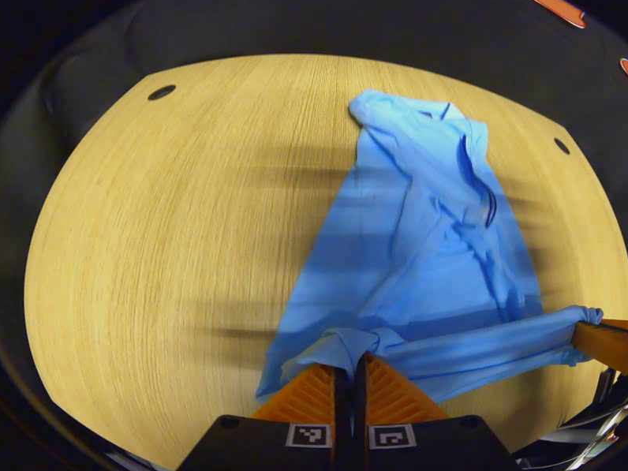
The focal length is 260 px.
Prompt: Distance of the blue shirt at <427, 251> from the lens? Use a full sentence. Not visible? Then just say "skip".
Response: The camera sees the blue shirt at <427, 251> at a depth of 21.0 cm.

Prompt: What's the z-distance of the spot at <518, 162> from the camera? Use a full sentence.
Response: The camera's distance to the spot at <518, 162> comes out to 27.8 cm.

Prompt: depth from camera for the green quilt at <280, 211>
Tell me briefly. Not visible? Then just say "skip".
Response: skip

